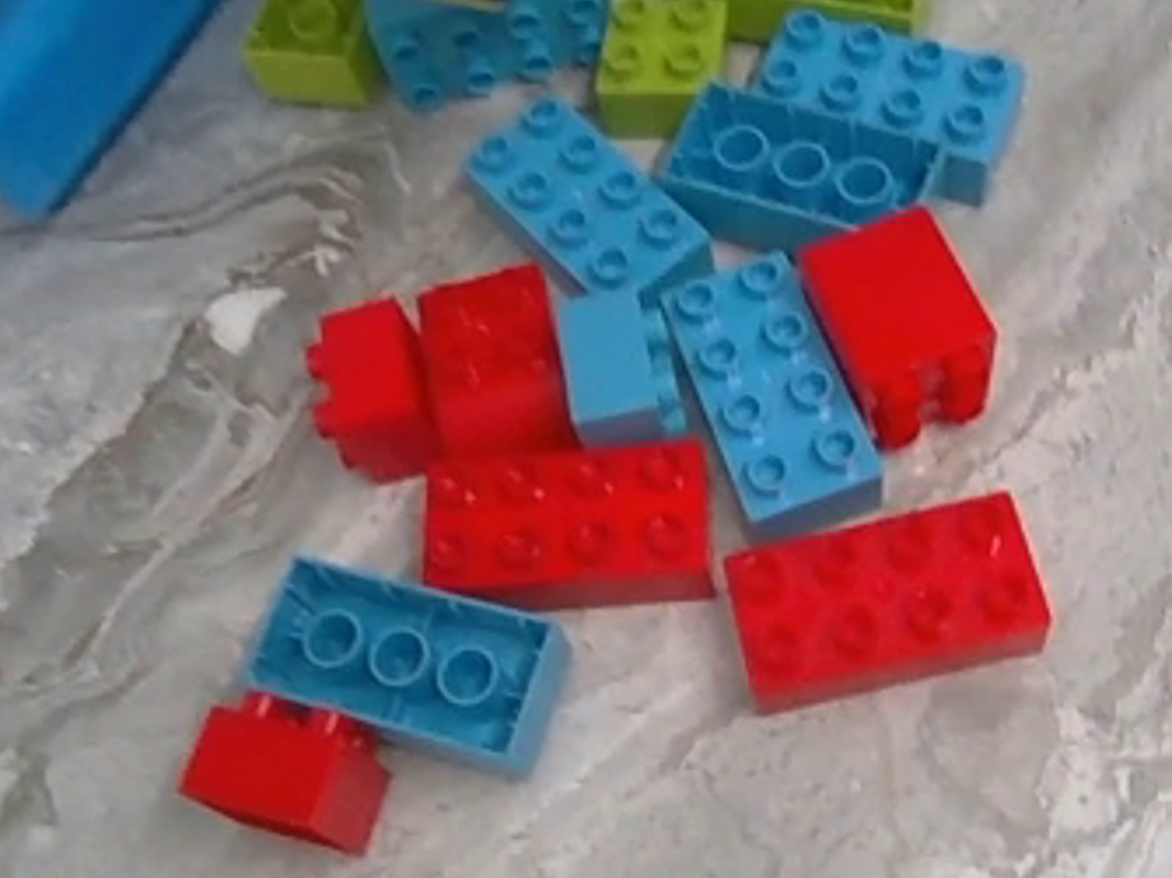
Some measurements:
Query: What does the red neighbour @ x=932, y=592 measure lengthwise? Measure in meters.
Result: 0.063 meters.
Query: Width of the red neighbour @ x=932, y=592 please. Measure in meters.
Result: 0.034 meters.
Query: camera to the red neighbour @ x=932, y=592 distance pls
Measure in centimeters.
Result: 28.5 centimeters.
